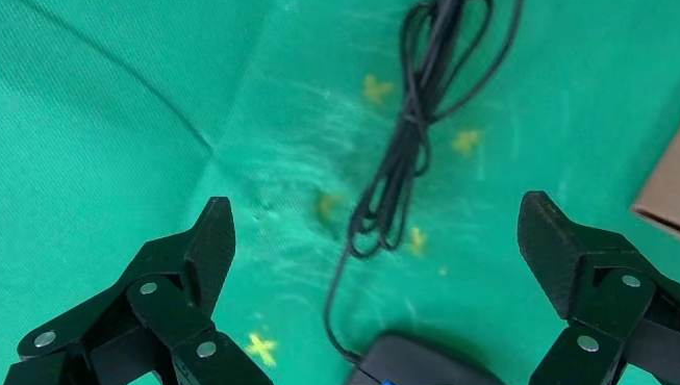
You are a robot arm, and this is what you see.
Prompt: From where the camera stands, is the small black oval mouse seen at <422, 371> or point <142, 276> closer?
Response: Looks like point <142, 276>.

